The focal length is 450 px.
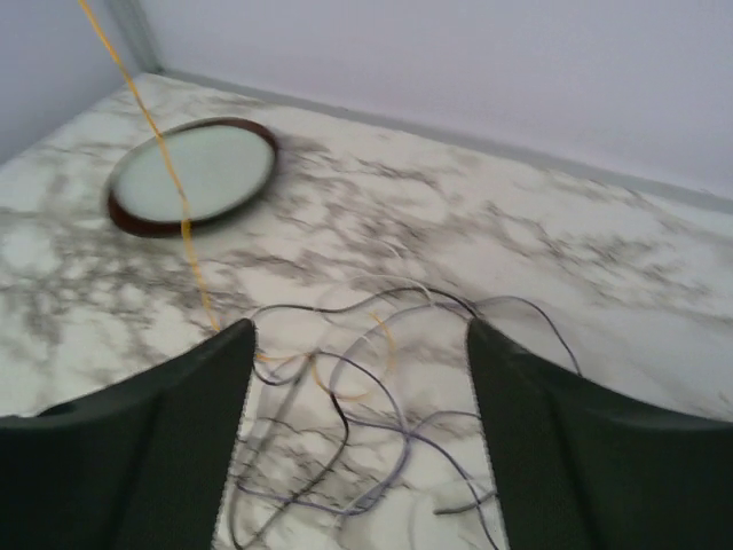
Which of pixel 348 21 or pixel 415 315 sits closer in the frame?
pixel 415 315

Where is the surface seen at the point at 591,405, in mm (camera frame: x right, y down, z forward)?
(40, 23, 79)

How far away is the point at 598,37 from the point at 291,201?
0.330m

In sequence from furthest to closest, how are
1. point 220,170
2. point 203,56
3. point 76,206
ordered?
point 203,56, point 76,206, point 220,170

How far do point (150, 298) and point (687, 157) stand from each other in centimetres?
52.9

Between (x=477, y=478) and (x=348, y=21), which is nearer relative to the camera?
(x=477, y=478)

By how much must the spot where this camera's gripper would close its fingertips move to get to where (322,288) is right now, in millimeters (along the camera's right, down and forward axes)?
(-36, -8, 258)

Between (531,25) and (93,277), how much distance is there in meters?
0.497

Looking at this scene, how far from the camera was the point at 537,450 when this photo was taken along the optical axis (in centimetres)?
8.0

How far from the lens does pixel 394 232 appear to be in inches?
17.24

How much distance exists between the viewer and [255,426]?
333mm

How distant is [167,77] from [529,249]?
2.206 feet

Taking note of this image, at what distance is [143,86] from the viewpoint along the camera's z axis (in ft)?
2.358

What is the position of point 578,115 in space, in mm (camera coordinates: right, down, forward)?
(212, -164, 452)

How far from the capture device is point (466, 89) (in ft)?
1.641

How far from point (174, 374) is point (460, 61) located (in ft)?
1.579

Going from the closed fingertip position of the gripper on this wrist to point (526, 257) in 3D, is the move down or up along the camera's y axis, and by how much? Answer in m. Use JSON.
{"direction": "up", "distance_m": 0.036}

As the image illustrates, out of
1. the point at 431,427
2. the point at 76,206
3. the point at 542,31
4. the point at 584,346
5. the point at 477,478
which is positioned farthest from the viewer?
the point at 76,206

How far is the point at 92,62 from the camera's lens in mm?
705

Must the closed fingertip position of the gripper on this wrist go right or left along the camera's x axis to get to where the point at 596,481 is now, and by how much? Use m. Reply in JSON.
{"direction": "right", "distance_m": 0.036}

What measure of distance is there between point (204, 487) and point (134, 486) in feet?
0.100

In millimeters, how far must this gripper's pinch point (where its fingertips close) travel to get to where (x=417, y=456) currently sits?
191

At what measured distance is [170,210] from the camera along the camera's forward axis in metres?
0.472

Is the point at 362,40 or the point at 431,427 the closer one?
the point at 431,427

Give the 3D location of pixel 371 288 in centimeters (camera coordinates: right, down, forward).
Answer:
(0.2, 0.9, 39.9)

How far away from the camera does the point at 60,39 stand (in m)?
0.659

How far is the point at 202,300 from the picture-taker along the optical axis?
1.371 feet
